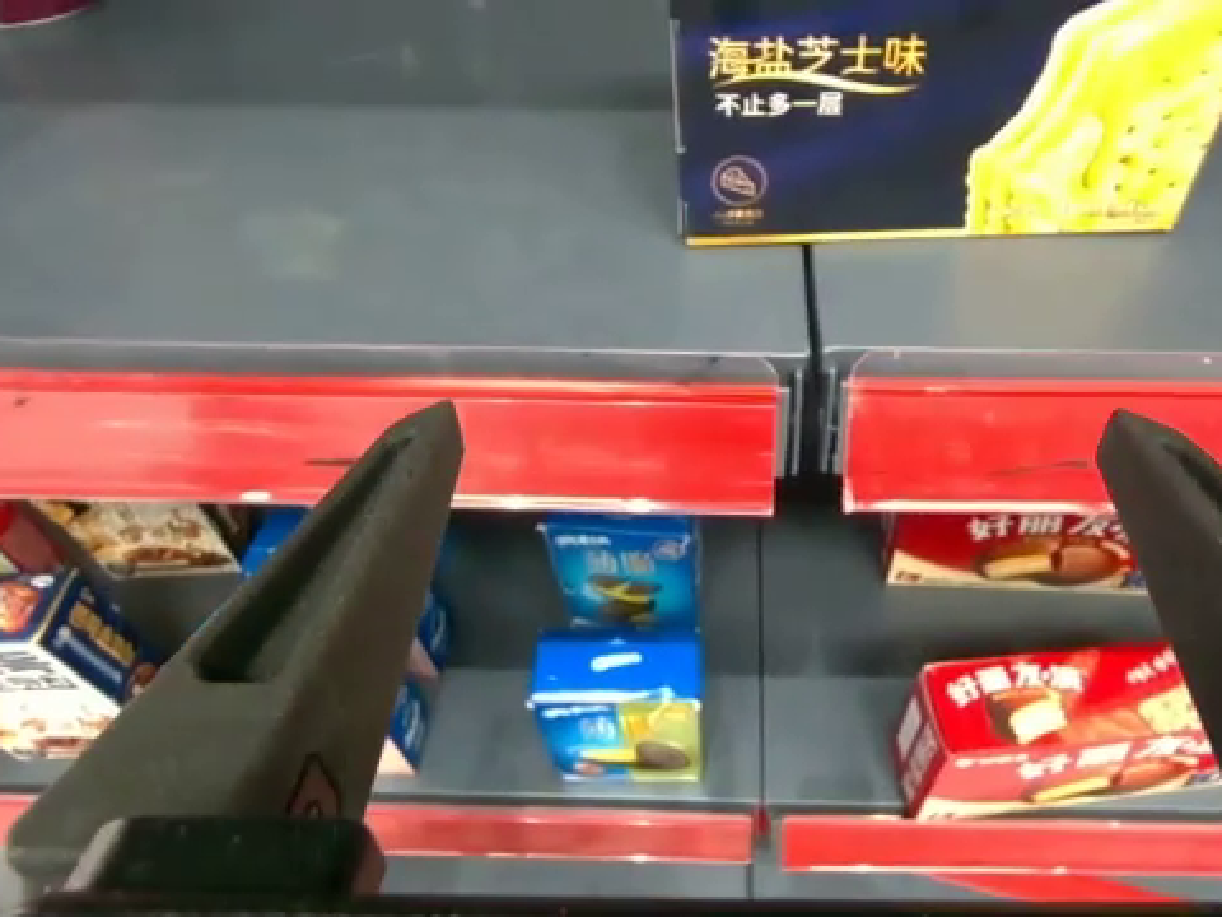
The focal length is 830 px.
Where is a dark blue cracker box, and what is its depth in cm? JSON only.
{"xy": [614, 701], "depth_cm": 45.7}
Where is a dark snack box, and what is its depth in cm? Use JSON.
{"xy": [1032, 729], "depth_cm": 46.6}
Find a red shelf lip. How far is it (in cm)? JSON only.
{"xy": [961, 444], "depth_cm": 23.1}
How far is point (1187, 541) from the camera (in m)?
0.100
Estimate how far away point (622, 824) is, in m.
0.548
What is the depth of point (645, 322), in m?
0.241
